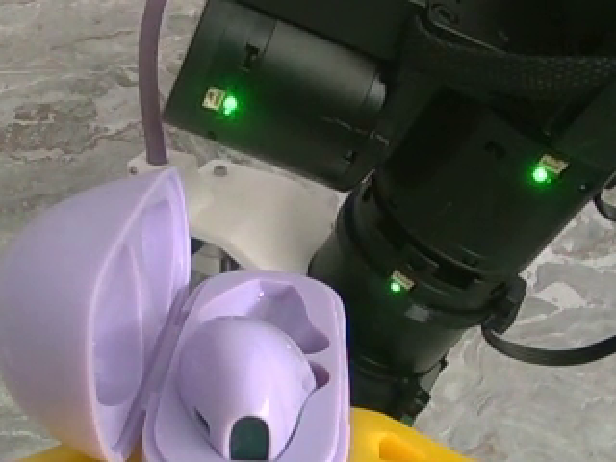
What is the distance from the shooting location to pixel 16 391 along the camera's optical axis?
69 mm

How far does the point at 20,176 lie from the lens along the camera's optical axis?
389 millimetres

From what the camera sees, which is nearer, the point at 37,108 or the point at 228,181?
the point at 228,181

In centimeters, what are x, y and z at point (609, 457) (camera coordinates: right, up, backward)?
(15.5, -11.7, -41.7)

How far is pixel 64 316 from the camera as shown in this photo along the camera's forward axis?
6.5 cm

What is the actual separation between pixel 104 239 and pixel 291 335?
0.030 m

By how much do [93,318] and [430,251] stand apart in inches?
7.03

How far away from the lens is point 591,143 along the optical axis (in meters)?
0.185

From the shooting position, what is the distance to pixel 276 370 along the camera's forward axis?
0.238 feet

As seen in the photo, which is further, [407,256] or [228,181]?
[228,181]

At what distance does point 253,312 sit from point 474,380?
344 millimetres

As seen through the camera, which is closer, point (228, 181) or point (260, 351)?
point (260, 351)

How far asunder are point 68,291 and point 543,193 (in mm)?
169

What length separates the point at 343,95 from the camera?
19.6cm

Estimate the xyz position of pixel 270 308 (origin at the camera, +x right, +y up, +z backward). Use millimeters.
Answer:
(-5, -10, -95)

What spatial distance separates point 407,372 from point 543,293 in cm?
24.3

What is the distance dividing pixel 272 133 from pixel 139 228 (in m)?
0.124

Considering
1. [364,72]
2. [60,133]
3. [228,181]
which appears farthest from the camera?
[60,133]

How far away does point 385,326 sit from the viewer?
0.252 m

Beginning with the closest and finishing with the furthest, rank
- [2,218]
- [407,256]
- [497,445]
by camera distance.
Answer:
[407,256]
[2,218]
[497,445]

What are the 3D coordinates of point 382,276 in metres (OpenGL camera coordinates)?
(0.023, -0.014, -0.243)

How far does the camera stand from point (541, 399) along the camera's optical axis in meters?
0.426

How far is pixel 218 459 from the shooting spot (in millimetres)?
69
